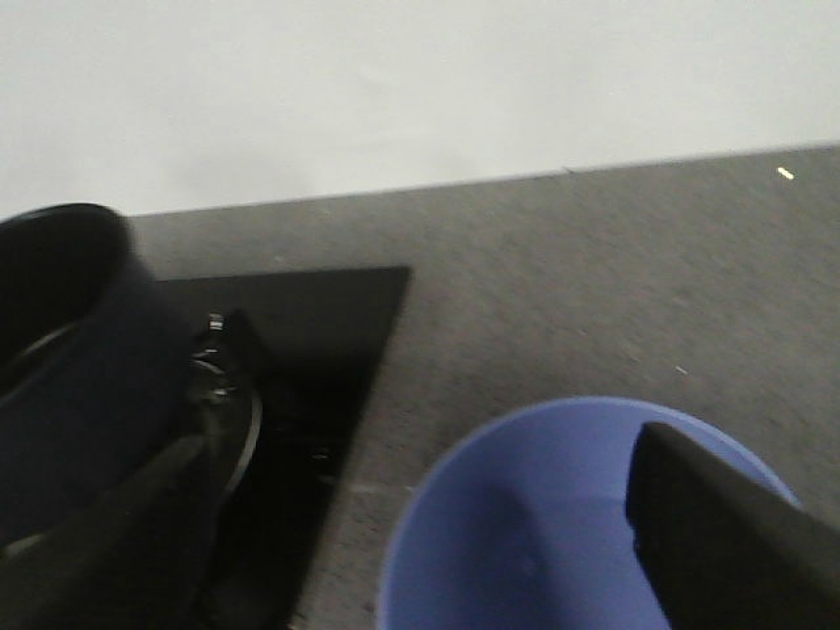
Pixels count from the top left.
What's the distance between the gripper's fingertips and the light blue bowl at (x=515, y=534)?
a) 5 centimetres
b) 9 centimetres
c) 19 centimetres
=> c)
